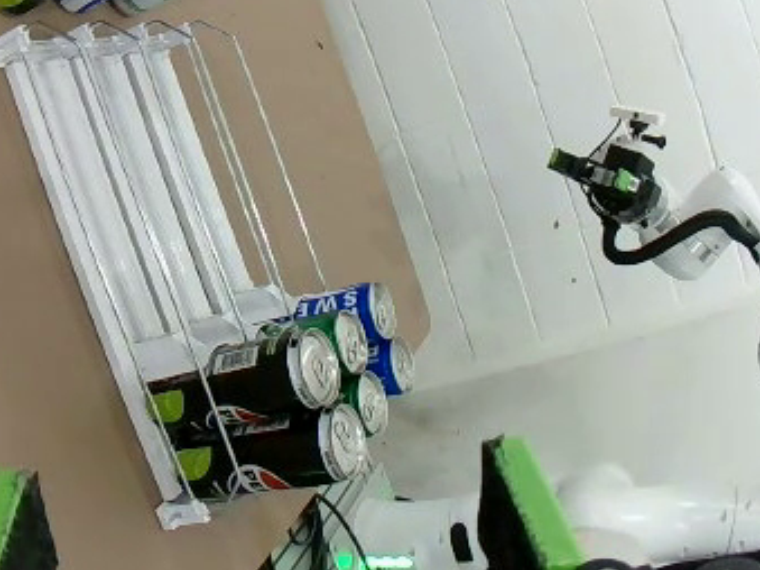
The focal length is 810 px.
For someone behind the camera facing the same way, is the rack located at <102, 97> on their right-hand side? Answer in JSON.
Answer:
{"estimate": "no"}
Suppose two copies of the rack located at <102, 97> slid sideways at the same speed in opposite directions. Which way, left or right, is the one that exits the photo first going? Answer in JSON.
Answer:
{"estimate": "left"}
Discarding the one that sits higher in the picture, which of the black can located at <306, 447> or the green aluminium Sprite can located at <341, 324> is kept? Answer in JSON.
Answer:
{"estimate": "the black can"}
